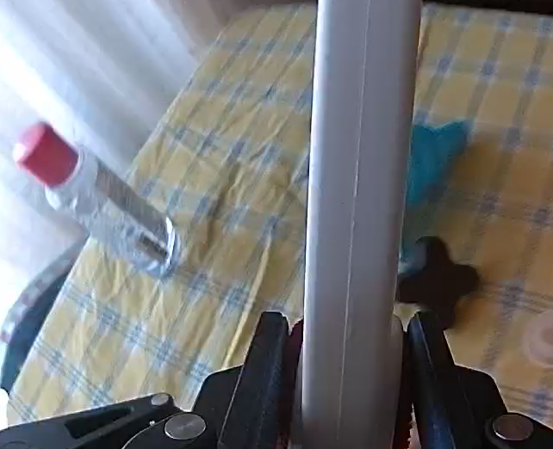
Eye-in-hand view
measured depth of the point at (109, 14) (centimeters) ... 45
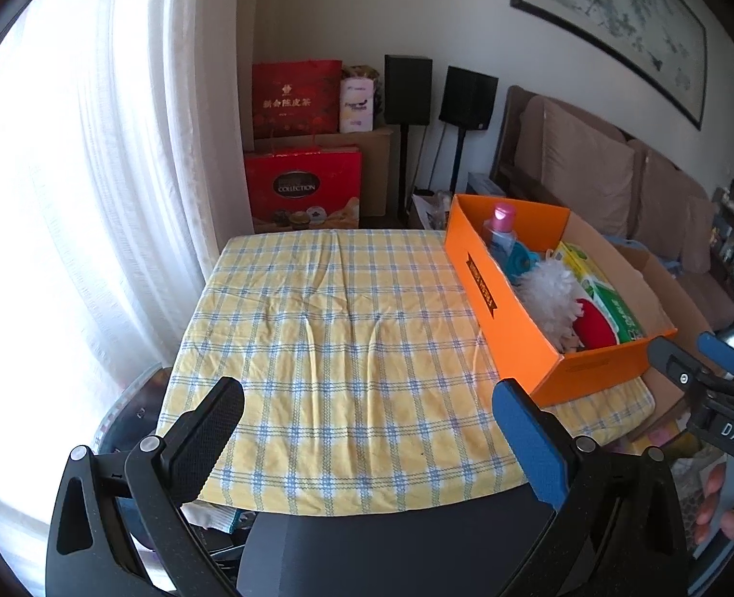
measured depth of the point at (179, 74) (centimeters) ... 25
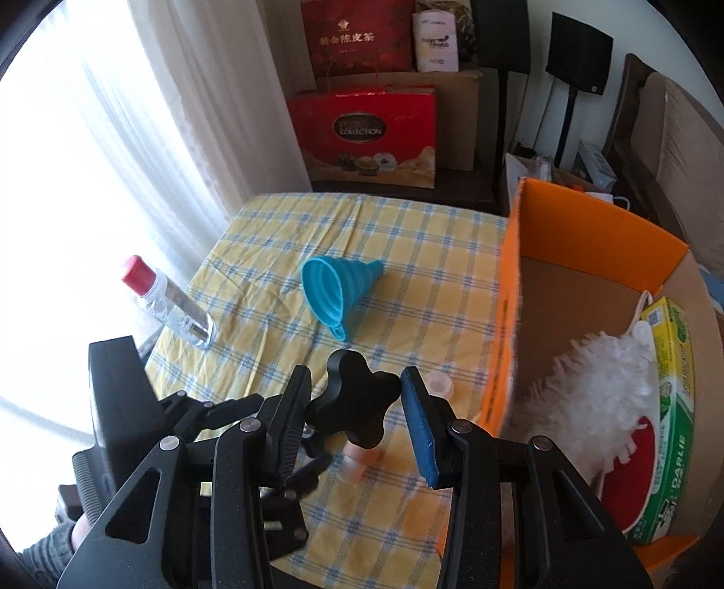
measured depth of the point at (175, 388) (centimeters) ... 24
